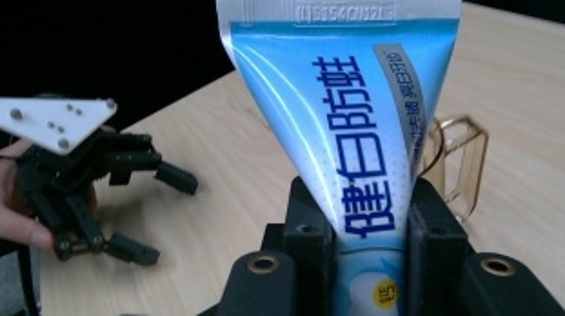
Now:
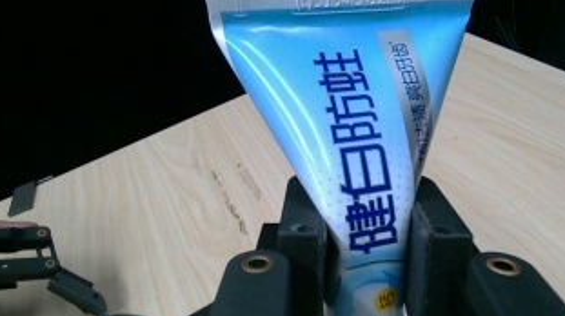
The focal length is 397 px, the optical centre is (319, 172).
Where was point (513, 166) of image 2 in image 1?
[466, 73]
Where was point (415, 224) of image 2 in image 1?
on the gripper
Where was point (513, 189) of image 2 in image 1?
[466, 86]
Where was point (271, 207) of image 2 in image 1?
hidden
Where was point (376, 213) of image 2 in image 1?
moved
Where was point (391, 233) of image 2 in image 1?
moved
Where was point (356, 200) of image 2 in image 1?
moved
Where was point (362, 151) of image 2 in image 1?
moved
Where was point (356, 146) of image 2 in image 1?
moved
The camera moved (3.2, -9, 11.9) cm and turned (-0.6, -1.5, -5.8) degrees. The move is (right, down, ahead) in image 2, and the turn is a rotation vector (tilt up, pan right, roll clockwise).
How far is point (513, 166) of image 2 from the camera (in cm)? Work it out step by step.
In image 1: (466, 73)
Lens distortion: small
Corrected for the turn = (466, 73) rotated by (0.6, 1.5, 5.8) degrees = (488, 84)
Parallax in y = 84 − 166 = -82 px
Pixels from centre = 84 − 172 = -88 px
Depth = (focal length × move down − pixels from centre × move ahead) / parallax = (397 × (-9) − (-88) × 11.9) / (-82) = (-3573 − (-1047.2)) / (-82) = -2525.8 / (-82) = 30.8 cm
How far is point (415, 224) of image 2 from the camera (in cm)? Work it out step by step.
In image 1: it moves with the camera, so can't triangulate
Estimated depth ≈ 8.3 cm
